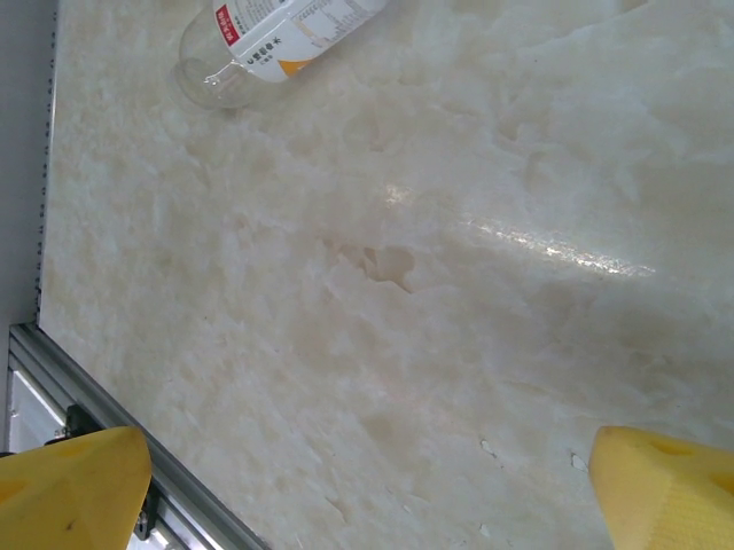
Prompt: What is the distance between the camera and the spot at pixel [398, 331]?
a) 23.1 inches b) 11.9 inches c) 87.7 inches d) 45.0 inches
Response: b) 11.9 inches

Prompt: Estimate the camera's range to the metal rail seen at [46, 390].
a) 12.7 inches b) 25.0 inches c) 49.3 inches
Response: b) 25.0 inches

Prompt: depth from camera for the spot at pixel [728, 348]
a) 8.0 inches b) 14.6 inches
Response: a) 8.0 inches

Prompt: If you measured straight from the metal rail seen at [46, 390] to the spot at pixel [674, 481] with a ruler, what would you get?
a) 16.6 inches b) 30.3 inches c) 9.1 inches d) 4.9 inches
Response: b) 30.3 inches

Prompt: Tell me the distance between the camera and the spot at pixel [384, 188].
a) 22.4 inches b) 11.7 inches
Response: b) 11.7 inches

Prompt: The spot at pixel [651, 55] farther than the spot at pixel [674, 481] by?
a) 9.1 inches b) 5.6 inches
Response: b) 5.6 inches

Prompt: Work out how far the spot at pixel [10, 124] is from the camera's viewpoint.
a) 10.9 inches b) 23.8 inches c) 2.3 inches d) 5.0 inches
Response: b) 23.8 inches

